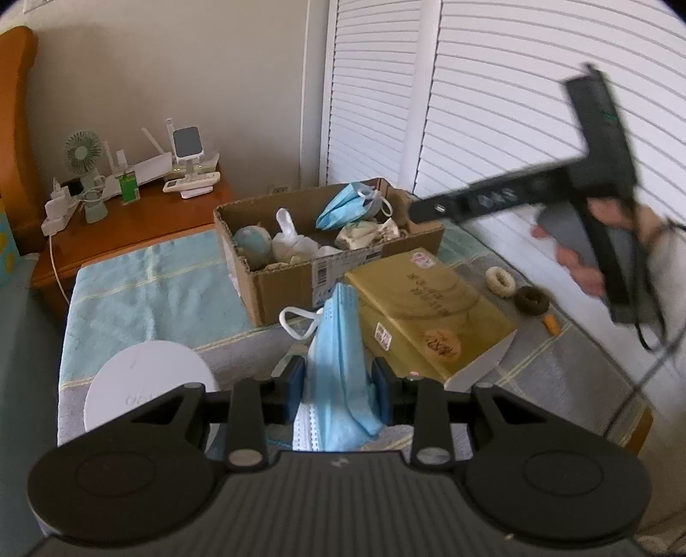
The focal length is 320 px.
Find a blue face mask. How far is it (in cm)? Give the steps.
Position in the image: (356, 202)
Edge pixels: (346, 186), (354, 221)
Apparent span = sqrt((354 - 346)^2 + (221 - 186)^2) = 36 px
Real span: about 4.2 cm
Distance from the camera = focal length * real span / apparent span = 320 * 4.2 / 36 = 37.3 cm
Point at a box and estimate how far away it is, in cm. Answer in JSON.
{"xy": [303, 285], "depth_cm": 28.8}
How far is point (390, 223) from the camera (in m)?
0.375
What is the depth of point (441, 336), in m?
0.227
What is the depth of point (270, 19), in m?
0.648
